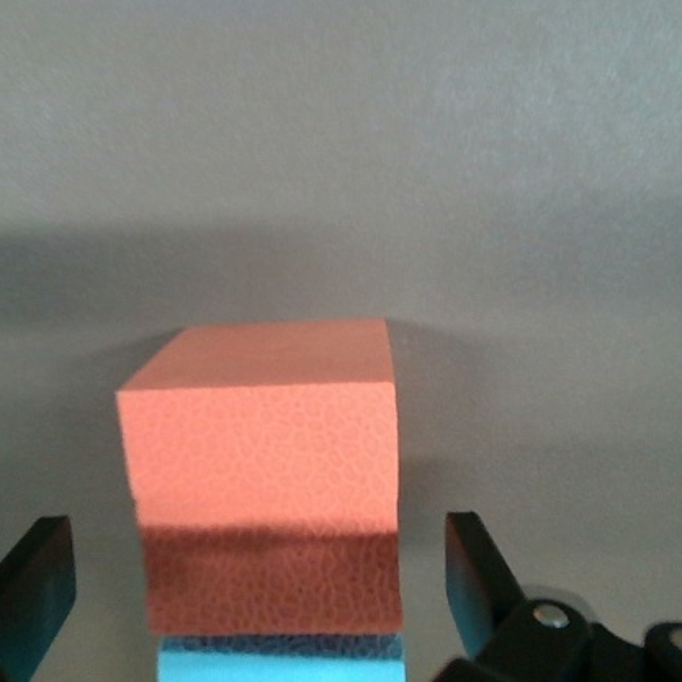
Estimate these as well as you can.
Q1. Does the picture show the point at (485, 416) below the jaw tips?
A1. No.

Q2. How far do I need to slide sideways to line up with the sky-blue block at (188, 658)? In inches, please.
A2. Left 0.6 inches.

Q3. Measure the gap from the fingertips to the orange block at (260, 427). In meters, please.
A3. 0.046 meters.

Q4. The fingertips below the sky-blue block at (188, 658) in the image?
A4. No.

